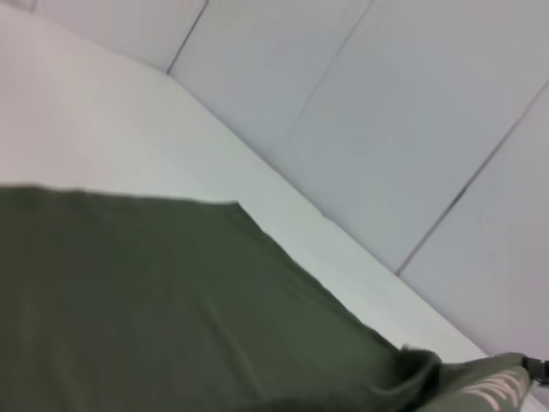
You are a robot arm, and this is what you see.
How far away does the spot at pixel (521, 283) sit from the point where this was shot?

~909 millimetres

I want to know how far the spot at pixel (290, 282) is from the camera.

~641 millimetres

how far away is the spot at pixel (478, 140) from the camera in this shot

~963 millimetres

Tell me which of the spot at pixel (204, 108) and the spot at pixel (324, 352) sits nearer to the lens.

the spot at pixel (324, 352)

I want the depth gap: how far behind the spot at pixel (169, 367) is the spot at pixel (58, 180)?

~140 millimetres

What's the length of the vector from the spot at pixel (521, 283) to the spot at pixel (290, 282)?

~490 millimetres

